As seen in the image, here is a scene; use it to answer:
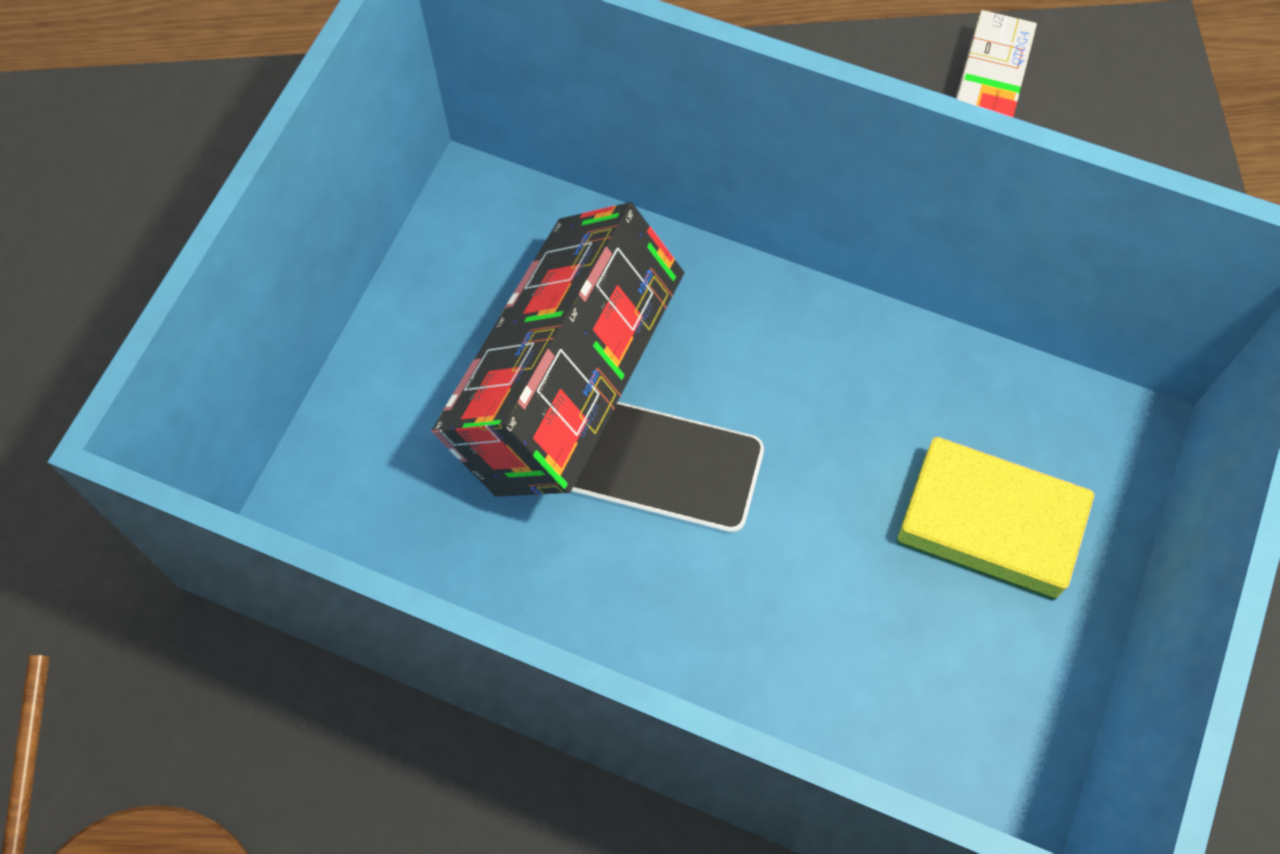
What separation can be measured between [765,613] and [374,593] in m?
0.308

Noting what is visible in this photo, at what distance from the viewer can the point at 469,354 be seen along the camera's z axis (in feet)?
3.266

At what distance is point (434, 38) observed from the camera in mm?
956

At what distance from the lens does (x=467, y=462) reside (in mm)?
894

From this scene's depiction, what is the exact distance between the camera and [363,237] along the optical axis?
97.8 centimetres

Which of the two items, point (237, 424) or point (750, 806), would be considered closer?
point (750, 806)

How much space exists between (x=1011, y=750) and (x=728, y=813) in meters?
0.188

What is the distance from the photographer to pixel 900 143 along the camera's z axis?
0.853 m

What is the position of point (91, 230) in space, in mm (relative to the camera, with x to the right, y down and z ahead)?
(-407, -146, 1042)

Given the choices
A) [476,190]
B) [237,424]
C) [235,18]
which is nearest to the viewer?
[237,424]

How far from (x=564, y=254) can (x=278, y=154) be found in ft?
0.673

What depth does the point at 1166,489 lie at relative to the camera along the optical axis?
951 millimetres

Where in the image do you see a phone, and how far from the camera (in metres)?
[673, 468], 0.951 metres

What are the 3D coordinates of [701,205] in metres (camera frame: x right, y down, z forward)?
(0.044, -0.159, 1.006)

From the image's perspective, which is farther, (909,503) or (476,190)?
(476,190)

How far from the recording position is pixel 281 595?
799 mm

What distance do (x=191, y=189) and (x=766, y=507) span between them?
1.622ft

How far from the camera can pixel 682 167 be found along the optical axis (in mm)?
972
